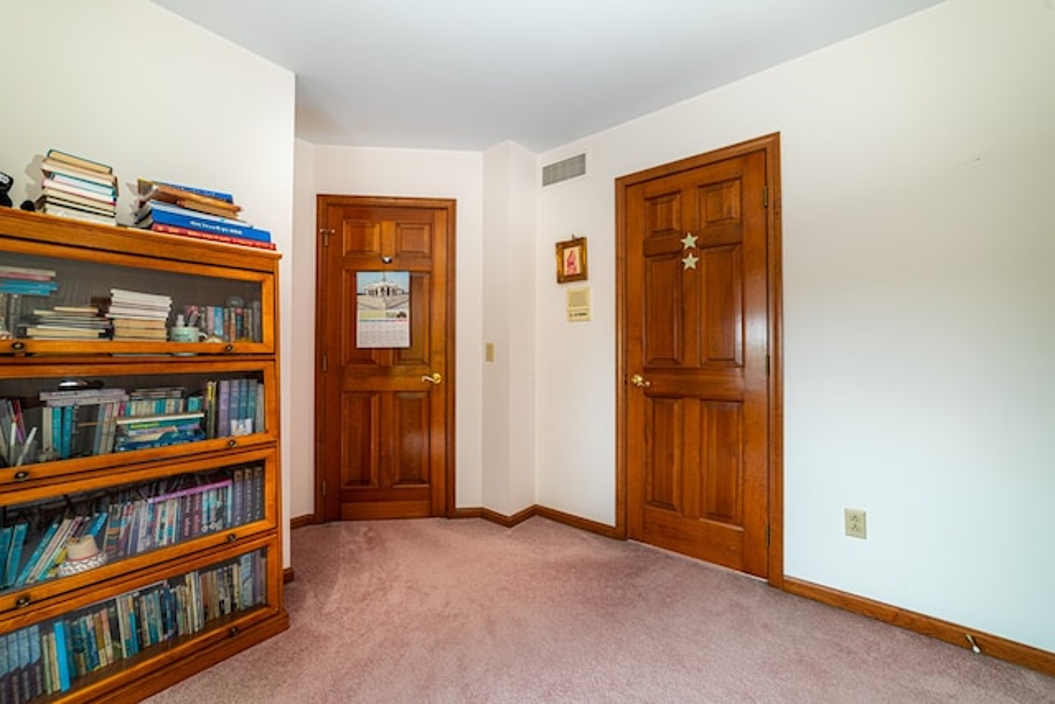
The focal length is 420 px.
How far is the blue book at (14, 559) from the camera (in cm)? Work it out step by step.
Edges: (19, 522), (5, 588)
Actual size ≈ 18.8 cm
Size in pixels = √((19 − 5)² + (588 − 522)²) = 67 px
Distance = focal length × actual size / size in pixels = 420 × 18.8 / 67 = 117.9 cm
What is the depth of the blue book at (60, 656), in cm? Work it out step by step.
Edges: (59, 620), (66, 690)
Actual size ≈ 21.1 cm
Size in pixels = √((66 − 59)² + (690 − 620)²) = 70 px
Distance = focal length × actual size / size in pixels = 420 × 21.1 / 70 = 126.6 cm
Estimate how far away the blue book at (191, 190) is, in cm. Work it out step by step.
Edges: (157, 183), (234, 201)
Actual size ≈ 31.1 cm
Size in pixels = √((234 − 157)² + (201 − 183)²) = 79 px
Distance = focal length × actual size / size in pixels = 420 × 31.1 / 79 = 165.3 cm
